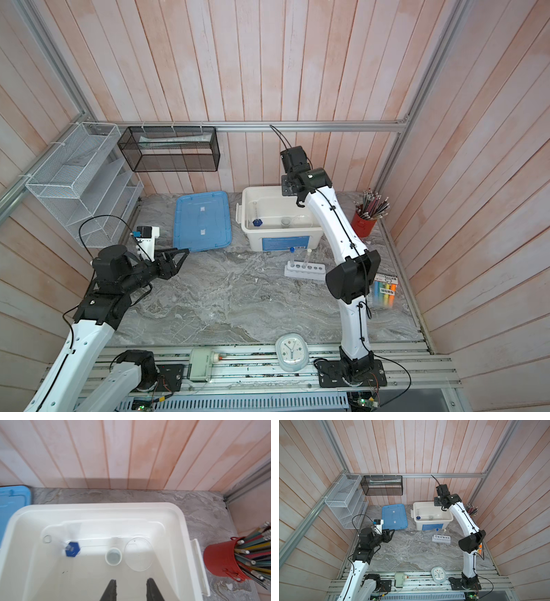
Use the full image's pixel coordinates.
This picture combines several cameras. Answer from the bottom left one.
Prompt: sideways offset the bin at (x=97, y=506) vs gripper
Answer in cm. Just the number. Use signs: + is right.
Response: -6

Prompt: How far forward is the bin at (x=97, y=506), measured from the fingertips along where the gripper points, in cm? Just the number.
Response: 16

